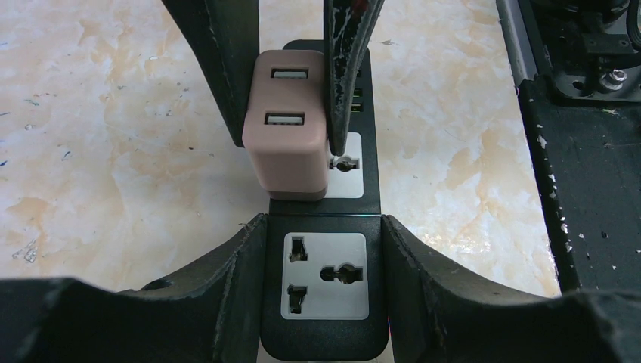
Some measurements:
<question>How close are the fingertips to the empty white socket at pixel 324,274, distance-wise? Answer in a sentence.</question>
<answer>The gap from the gripper tips to the empty white socket at pixel 324,274 is around 25 millimetres.</answer>
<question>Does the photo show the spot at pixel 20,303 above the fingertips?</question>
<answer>No.</answer>
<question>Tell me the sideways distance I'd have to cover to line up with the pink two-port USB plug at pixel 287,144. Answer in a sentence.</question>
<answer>The left/right gap between the gripper fingers and the pink two-port USB plug at pixel 287,144 measures 11 millimetres to the left.</answer>
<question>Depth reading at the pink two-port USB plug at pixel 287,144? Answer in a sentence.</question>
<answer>From the lens, the pink two-port USB plug at pixel 287,144 is about 98 millimetres away.</answer>
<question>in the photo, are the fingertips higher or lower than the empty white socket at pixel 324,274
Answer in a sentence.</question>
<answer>The fingertips are higher in the photo.</answer>
